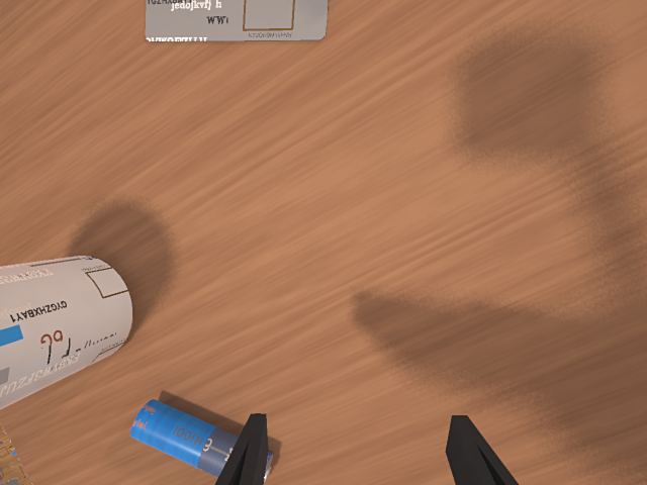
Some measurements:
Question: Give me the range from the camera to the battery at pixel <186, 438>. Tell me briefly.
Answer: Close to 17.3 cm.

Question: Say the depth of the spot at <504, 420>. Tell me briefly.
Answer: Looks like 16.1 cm.

Question: Estimate depth: the spot at <221, 70>. Tell me briefly.
Answer: I'd say 17.3 cm.

